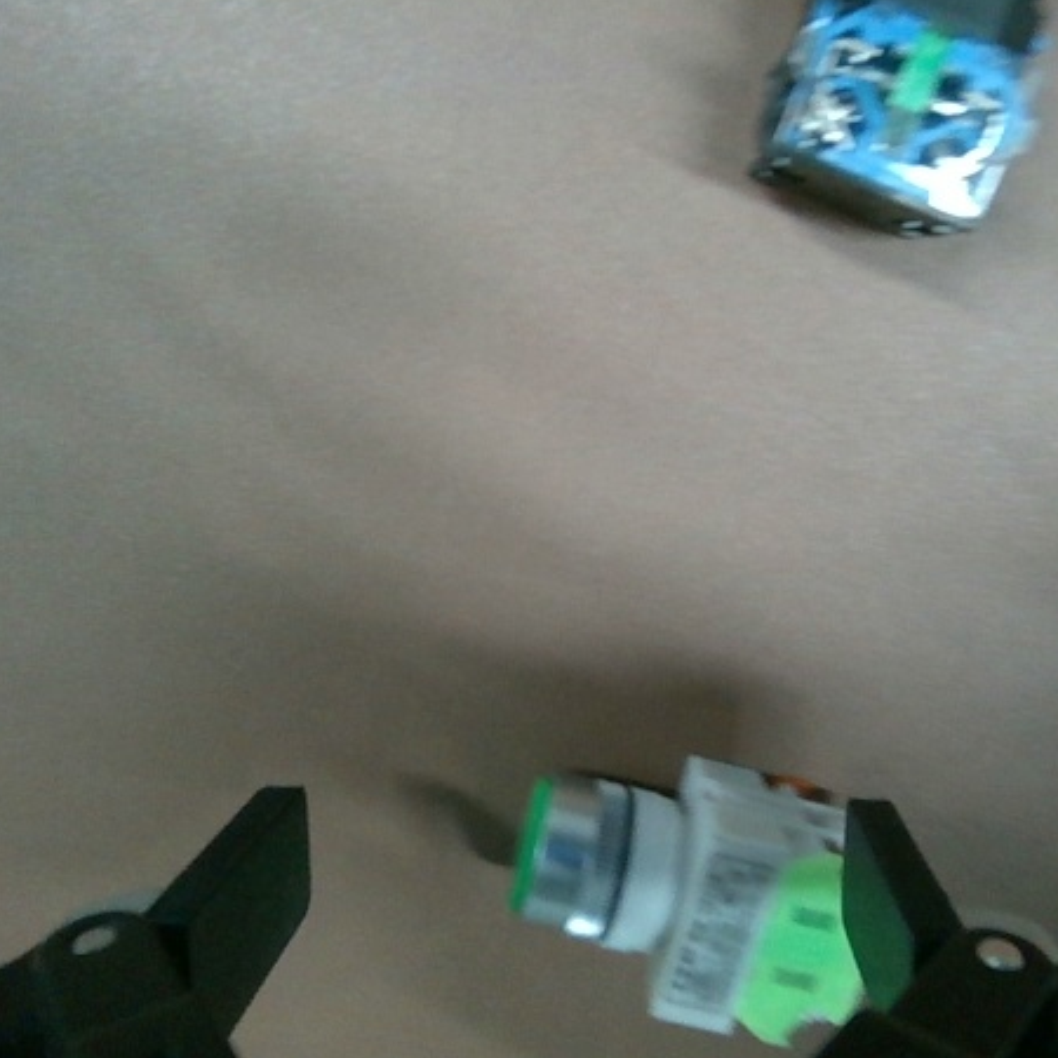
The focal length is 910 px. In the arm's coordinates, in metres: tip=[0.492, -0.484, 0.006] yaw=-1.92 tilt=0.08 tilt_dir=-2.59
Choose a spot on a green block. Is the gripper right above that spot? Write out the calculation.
Green block: at (807, 948)
Spot straight below the gripper: (578, 850)
Offset right in the picture: about 0.039 m
Offset up in the picture: about -0.013 m
Picture right, in the arm's axes = (cos(yaw), sin(yaw)) = (cos(-1.92), sin(-1.92)) = (-0.342, -0.940)
Picture up, in the arm's axes = (-sin(yaw), cos(yaw)) = (0.940, -0.342)
Move = offset right * picture right + offset up * picture up = 0.039 * (-0.342, -0.940) + (-0.013) * (0.940, -0.342) = (-0.026, -0.032) m
New position = tip + move = (0.492, -0.484) + (-0.026, -0.032) = (0.466, -0.516) m
Distance to move = sqrt((-0.026)^2 + (-0.032)^2) = 0.041 m
Lined up (within 0.02 m)? 0.041 >= 0.02, so no
